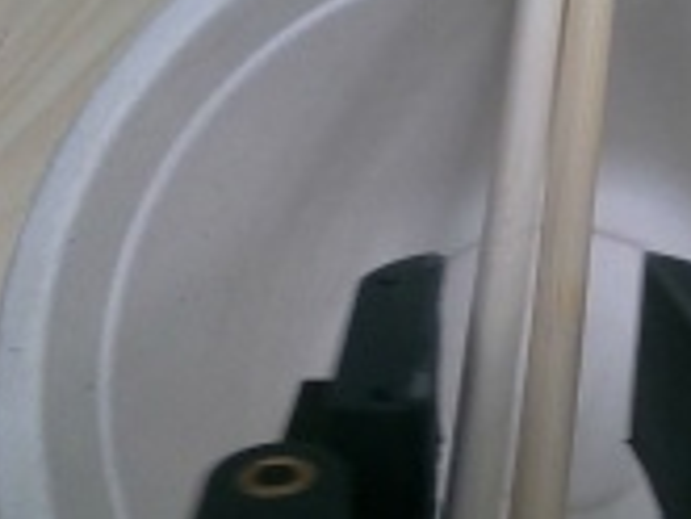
depth check: the spot at <571, 370> beyond the spot at <408, 81>?
(A) No
(B) Yes
-> (A)
Camera-to-spot at <667, 244> range?
(A) 25 centimetres
(B) 15 centimetres
-> (B)
Please estimate how far the spot at <580, 249> lies from the spot at <416, 190>.
(A) 7 centimetres
(B) 15 centimetres
-> (A)
Work out how far the spot at <416, 190> is from the camera's viewpoint.
(A) 15 centimetres
(B) 101 centimetres
(C) 28 centimetres
(D) 53 centimetres
-> (A)
What's nearer the camera in this picture, the spot at <580, 249> or the spot at <240, 416>?
(A) the spot at <580, 249>
(B) the spot at <240, 416>
-> (A)
depth from camera for the spot at <374, 466>
(A) 4 centimetres
(B) 7 centimetres
-> (B)
